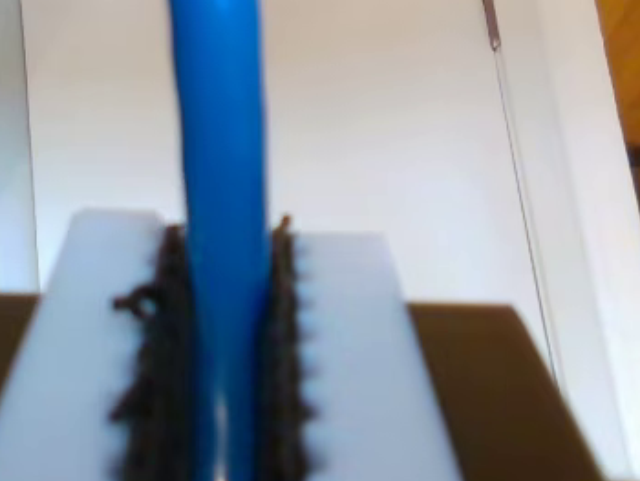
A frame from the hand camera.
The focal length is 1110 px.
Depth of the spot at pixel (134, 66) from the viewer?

162.9 cm

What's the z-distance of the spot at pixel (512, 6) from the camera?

173.7 cm

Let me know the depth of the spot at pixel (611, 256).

165.6 cm

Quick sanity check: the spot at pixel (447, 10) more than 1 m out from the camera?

Yes

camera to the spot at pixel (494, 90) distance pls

169.3 cm

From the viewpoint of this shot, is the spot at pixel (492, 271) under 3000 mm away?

Yes

